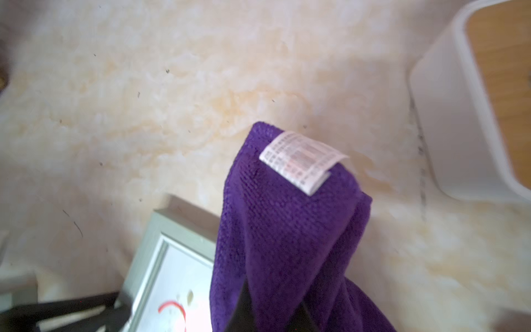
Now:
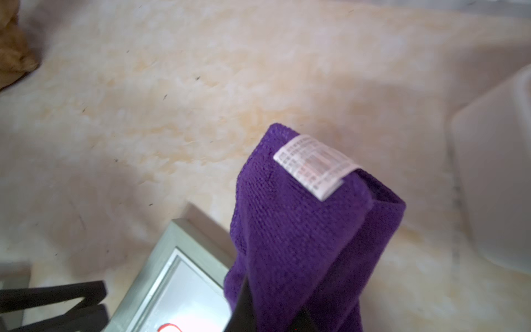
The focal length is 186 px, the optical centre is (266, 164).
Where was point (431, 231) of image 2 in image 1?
[399, 179]
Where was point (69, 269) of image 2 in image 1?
[73, 273]
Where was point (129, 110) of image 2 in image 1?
[105, 114]
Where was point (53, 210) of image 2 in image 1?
[48, 221]
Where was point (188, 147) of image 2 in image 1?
[168, 140]
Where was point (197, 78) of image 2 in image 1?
[168, 71]
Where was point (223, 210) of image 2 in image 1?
[209, 193]
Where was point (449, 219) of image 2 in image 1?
[415, 166]
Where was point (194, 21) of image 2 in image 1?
[157, 13]
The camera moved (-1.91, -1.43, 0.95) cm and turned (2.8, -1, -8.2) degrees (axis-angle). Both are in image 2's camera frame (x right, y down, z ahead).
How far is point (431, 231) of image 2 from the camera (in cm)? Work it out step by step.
Same point in image 1: (399, 179)
Lens distortion: small
Without the rotation = (399, 179) rotated by (-2.8, 1, 8.2) degrees = (401, 208)
Disparity in x = 401 - 431 = -30 px
Pixels from centre = 401 - 266 = 135 px
Depth = (focal length * move right - pixels from centre * move ahead) / disparity = (186 * (-1.91) - 135 * 0.95) / (-30) = (-355.26 - 128.25) / (-30) = -483.51 / (-30) = 16.1 cm
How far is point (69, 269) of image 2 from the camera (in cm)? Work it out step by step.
Same point in image 1: (73, 273)
Lens distortion: small, but non-square pixels can throw off triangulation
Estimated depth ≈ 21.5 cm
